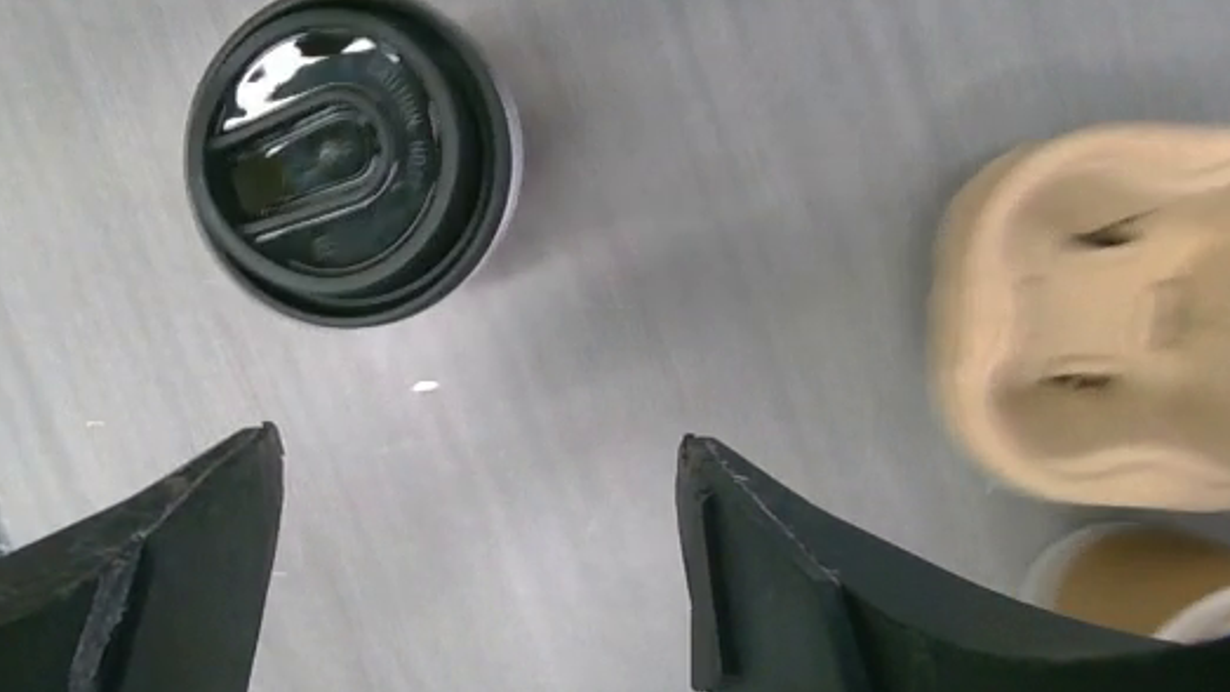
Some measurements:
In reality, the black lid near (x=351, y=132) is 8.5 cm wide.
